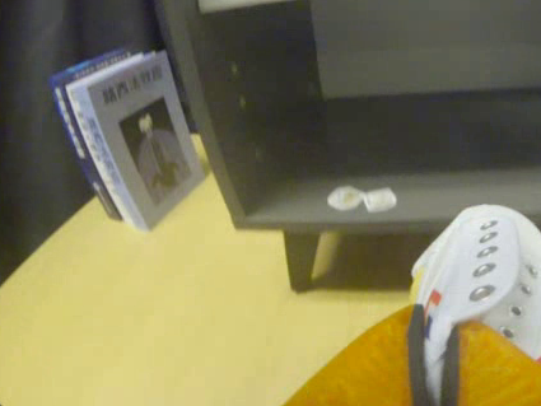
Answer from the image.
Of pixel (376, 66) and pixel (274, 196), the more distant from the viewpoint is pixel (376, 66).
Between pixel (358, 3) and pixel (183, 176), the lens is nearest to pixel (358, 3).
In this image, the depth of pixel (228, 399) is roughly 34.8 centimetres.
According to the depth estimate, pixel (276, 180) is 40.0 centimetres from the camera.
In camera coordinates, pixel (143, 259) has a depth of 56.4 centimetres.
